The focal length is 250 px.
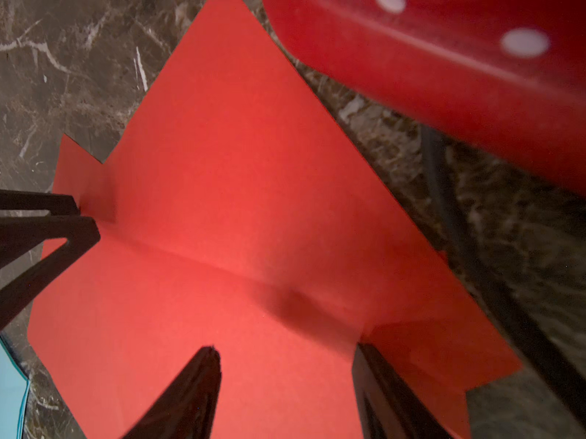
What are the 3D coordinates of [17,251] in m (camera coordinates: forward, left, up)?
(0.117, 0.136, -0.015)

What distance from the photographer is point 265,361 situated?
0.12 metres

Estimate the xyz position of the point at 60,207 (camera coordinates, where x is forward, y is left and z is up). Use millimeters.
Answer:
(146, 142, 7)

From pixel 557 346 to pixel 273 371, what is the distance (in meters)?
0.10

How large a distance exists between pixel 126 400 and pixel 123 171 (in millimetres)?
145

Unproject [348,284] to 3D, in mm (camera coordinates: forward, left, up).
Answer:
(98, -22, -24)

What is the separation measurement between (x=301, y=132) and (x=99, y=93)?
0.15 m

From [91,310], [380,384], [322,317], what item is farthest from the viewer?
[91,310]

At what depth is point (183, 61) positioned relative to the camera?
0.425ft

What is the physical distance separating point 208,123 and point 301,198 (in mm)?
62

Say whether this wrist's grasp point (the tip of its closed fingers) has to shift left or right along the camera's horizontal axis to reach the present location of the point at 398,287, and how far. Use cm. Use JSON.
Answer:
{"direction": "right", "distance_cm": 4.0}

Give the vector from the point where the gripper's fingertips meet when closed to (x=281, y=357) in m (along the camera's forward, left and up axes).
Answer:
(0.017, 0.003, -0.009)

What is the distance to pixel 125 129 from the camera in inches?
5.99

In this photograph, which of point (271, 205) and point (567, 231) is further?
point (271, 205)

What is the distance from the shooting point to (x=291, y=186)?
0.11 meters

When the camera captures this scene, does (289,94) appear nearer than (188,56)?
Yes

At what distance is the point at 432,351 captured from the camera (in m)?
0.09

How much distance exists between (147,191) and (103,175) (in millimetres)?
48

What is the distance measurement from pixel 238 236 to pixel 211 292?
3.3cm

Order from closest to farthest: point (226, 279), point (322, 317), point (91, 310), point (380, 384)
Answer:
point (380, 384) < point (322, 317) < point (226, 279) < point (91, 310)

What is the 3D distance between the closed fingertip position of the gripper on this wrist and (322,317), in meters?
0.02

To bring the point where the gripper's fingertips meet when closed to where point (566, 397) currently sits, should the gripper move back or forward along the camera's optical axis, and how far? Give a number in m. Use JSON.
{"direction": "back", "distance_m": 0.020}

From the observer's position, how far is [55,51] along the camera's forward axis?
0.597 feet

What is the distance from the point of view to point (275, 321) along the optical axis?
113mm

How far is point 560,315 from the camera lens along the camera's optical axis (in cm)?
7.6

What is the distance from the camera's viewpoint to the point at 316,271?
0.10 meters

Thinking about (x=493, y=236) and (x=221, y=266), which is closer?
(x=493, y=236)
